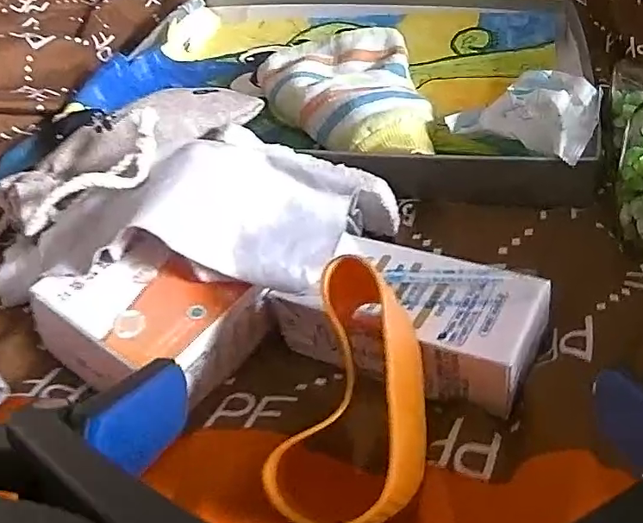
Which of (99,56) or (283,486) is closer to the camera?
(283,486)

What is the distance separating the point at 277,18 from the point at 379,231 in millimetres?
334

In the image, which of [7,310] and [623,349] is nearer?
[623,349]

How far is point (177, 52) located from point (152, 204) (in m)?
0.343

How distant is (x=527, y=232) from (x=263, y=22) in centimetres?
36.9

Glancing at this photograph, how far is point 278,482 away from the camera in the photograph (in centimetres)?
22.5

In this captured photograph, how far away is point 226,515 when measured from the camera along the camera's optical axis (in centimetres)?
21.7

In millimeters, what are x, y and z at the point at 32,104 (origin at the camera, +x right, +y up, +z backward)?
(-221, 113, -440)

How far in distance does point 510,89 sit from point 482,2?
199 millimetres

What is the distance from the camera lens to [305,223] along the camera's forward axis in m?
0.276

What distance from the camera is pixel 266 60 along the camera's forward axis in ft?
1.584

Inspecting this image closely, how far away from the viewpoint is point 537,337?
25.3cm

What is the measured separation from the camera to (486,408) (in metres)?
0.246

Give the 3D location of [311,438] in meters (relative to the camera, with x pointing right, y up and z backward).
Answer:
(-0.005, -0.069, -0.245)

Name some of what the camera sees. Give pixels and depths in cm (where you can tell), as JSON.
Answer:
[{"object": "pouch", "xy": [143, 138], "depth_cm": 27.7}, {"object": "orange elastic band", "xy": [367, 414]}, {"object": "shallow grey tray", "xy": [471, 177], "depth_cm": 34.5}, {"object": "striped sock", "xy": [350, 95], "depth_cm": 39.7}]

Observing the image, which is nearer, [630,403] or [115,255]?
[630,403]

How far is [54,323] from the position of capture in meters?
0.259

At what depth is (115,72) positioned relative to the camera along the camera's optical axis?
0.477 metres
